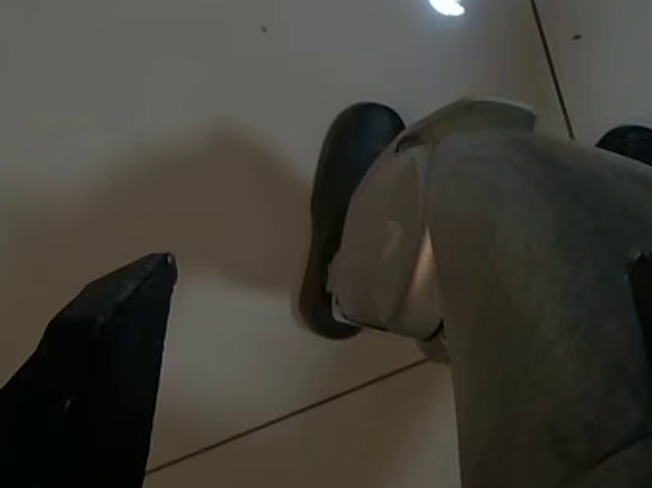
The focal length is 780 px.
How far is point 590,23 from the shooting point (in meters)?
0.59

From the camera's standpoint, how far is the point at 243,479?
26.07 inches

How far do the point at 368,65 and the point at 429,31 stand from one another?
5.5 cm

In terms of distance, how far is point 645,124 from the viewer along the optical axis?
611mm

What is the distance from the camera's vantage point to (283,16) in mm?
584

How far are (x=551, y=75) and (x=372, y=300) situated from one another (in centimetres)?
36.4

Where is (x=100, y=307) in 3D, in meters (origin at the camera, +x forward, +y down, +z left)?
(0.090, 0.007, 0.026)

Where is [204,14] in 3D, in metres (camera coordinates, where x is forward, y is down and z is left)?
(0.583, -0.174, 0.091)

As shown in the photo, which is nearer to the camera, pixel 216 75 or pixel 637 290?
pixel 637 290

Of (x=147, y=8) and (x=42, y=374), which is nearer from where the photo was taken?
(x=42, y=374)

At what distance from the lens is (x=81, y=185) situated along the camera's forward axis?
59.8cm

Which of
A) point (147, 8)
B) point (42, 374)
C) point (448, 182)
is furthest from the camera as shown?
point (147, 8)

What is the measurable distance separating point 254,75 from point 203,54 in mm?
42

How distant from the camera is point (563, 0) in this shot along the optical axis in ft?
1.94

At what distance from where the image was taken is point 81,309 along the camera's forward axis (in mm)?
90

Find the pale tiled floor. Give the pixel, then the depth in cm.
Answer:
(122, 33), 57.9 cm

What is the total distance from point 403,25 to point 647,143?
8.58 inches

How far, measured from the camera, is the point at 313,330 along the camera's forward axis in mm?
634
